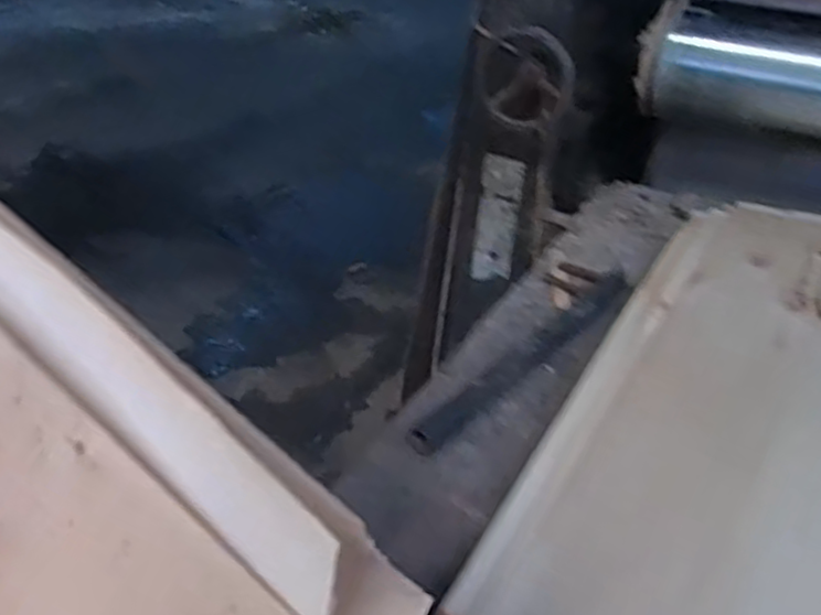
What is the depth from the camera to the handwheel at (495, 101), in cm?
123.5
